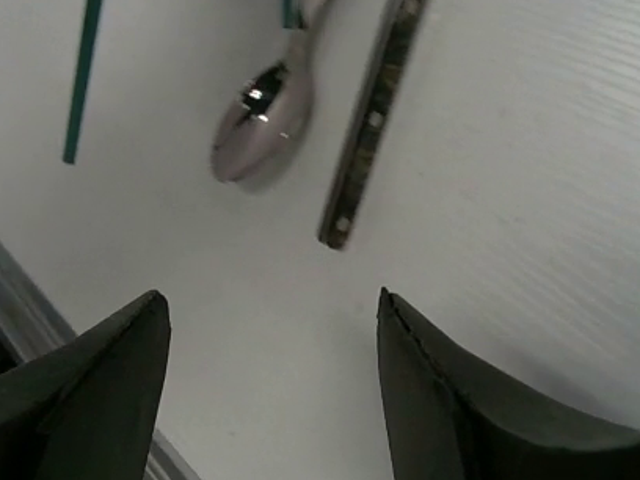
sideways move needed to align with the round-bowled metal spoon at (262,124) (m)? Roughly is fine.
left: 0.01 meters
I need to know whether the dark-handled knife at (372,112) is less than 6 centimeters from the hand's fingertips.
no
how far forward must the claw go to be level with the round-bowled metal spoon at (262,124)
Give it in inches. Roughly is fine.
5 inches
